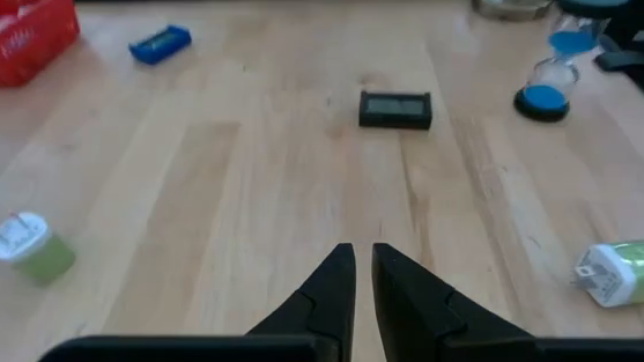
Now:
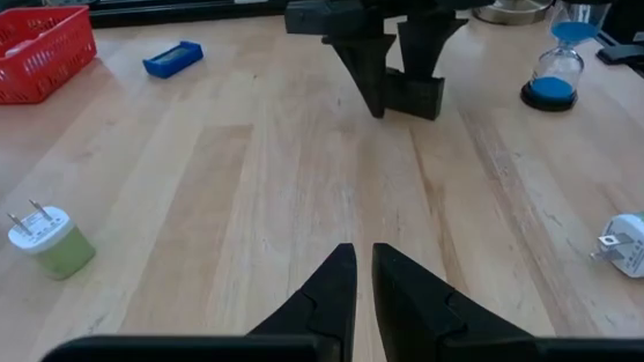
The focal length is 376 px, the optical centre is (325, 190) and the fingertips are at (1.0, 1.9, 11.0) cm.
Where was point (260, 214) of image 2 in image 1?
[243, 222]
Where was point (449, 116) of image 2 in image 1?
[438, 121]
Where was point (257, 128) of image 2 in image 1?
[244, 127]
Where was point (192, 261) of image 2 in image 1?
[173, 270]
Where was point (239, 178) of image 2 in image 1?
[224, 182]
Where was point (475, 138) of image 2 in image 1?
[463, 147]
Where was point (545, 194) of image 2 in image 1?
[527, 213]
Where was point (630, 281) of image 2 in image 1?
[602, 310]
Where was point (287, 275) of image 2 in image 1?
[267, 287]
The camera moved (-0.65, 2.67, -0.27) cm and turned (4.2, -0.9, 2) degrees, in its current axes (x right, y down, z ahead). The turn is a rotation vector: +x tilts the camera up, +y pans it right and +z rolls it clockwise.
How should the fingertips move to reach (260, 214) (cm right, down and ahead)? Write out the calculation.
Same point in image 1: (243, 222)
Lens distortion: small
Corrected for the turn = (243, 222) rotated by (-4.2, 0.9, -2) degrees = (250, 253)
Disparity in y = 253 - 214 = 39 px
Pixels from centre = 253 - 190 = 63 px
Depth = (focal length · move down - pixels from centre · move ahead) / disparity = (376 · 2.67 - 63 · (-0.27)) / 39 = (1003.92 - (-17.01)) / 39 = 1020.93 / 39 = 26.2 cm
Right of the camera = (x - centre x) · depth / focal length = (260 - 325) · 26.2 / 376 = -4.5 cm
Down from the camera = (y - centre y) · depth / focal length = (214 - 190) · 26.2 / 376 = 1.7 cm
From the fingertips = (right, down, depth) - fingertips = (-4.5, 1.7, 26.2) - (1.0, 1.9, 11.0) = (-5.5, -0.2, 15.2) cm
Between the fingers? no
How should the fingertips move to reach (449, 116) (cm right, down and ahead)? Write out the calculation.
Same point in image 1: (438, 121)
Lens distortion: small
Corrected for the turn = (438, 121) rotated by (-4.2, 0.9, -2) degrees = (441, 145)
Disparity in y = 145 - 116 = 29 px
Pixels from centre = 145 - 190 = -45 px
Depth = (focal length · move down - pixels from centre · move ahead) / disparity = (376 · 2.67 - (-45) · (-0.27)) / 29 = (1003.92 - 12.15) / 29 = 991.77 / 29 = 34.2 cm
Right of the camera = (x - centre x) · depth / focal length = (449 - 325) · 34.2 / 376 = 11.3 cm
Down from the camera = (y - centre y) · depth / focal length = (116 - 190) · 34.2 / 376 = -6.7 cm
From the fingertips = (right, down, depth) - fingertips = (11.3, -6.7, 34.2) - (1.0, 1.9, 11.0) = (10.3, -8.6, 23.2) cm
Between the fingers? no
